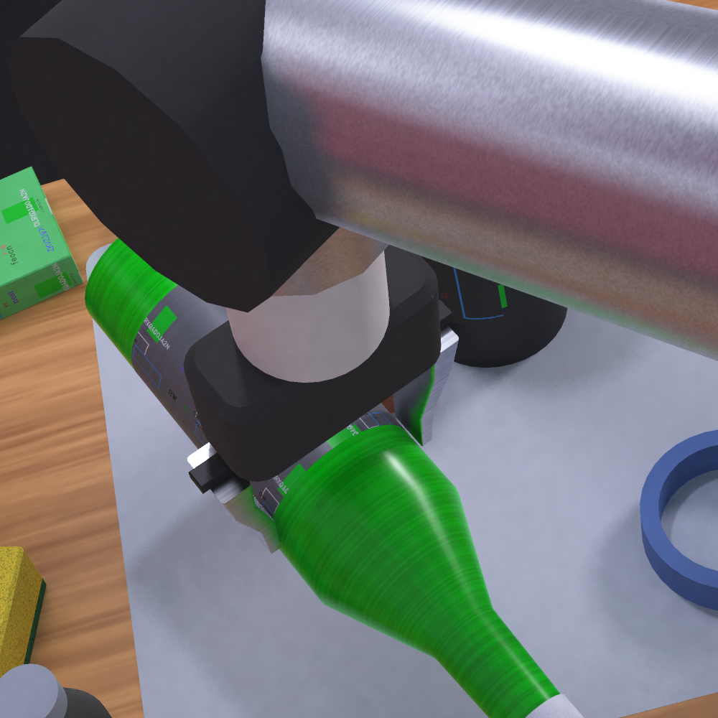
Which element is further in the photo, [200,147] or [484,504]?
[484,504]

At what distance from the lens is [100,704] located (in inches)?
30.61

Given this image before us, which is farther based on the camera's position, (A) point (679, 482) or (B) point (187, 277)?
(A) point (679, 482)

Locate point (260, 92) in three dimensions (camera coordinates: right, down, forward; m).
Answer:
(-0.026, -0.070, 0.453)

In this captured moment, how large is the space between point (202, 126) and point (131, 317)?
346 mm

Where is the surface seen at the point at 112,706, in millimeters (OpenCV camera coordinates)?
(-128, 180, 898)

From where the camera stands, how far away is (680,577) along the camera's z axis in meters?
0.862

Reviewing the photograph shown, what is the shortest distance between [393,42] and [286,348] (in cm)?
19.1

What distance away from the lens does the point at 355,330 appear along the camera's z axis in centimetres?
59.9

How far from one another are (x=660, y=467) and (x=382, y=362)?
0.292 meters

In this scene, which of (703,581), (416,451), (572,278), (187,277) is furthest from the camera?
(703,581)

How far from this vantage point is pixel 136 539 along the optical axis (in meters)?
0.955

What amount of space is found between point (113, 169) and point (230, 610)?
1.516ft

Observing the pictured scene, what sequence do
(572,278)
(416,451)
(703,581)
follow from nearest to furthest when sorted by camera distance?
(572,278)
(416,451)
(703,581)

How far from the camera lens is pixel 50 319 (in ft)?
3.481

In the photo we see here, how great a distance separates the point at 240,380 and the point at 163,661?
327mm

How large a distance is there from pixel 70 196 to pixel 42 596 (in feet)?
0.971

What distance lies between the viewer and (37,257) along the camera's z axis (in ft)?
3.462

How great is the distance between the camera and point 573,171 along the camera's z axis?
38.5 cm

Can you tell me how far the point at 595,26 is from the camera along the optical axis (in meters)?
0.396

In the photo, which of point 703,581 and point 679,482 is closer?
point 703,581

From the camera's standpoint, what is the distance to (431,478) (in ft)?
2.395

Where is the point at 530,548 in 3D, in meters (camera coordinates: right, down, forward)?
(0.090, 0.100, 0.909)
